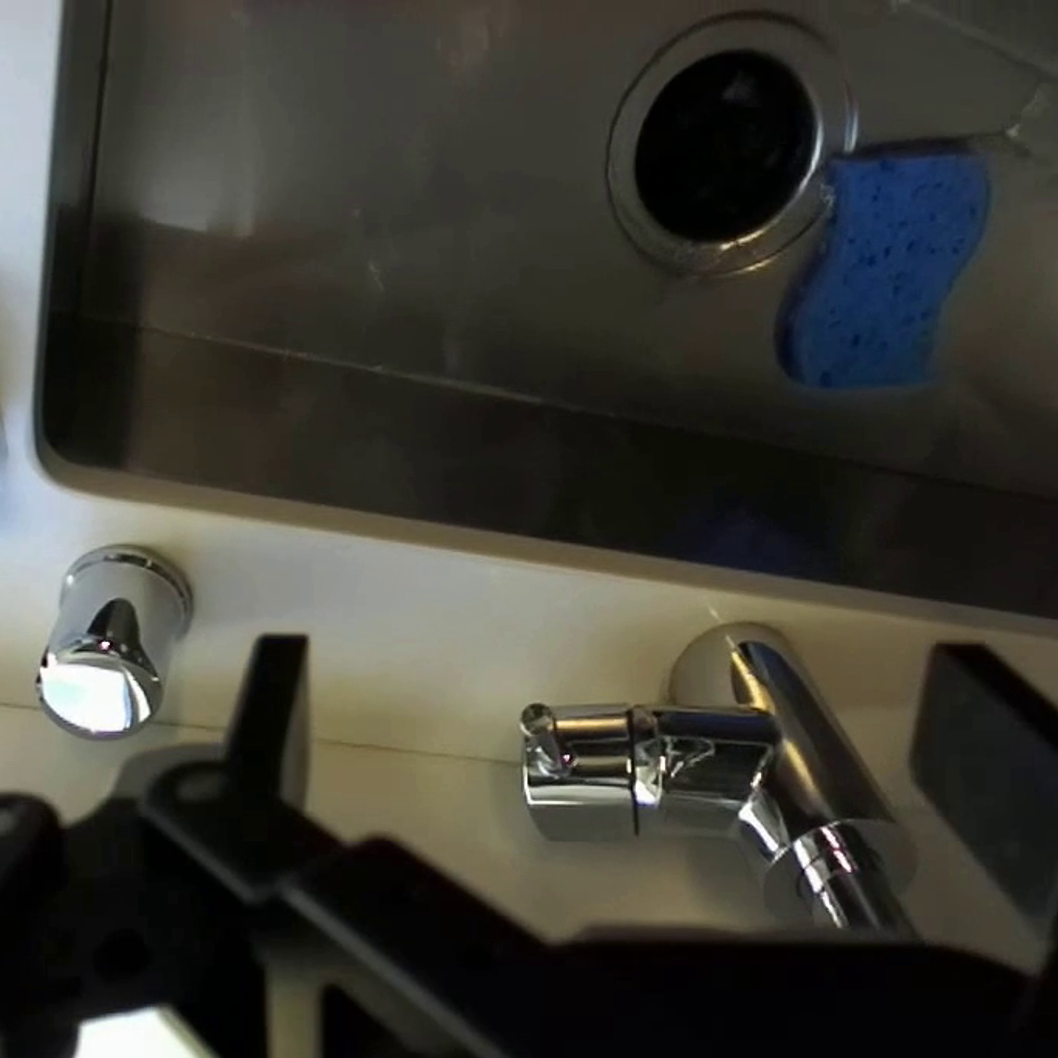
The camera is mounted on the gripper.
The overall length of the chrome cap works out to seven centimetres.
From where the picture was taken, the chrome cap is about thirty-six centimetres away.
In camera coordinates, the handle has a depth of thirty-nine centimetres.
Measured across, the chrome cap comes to four centimetres.
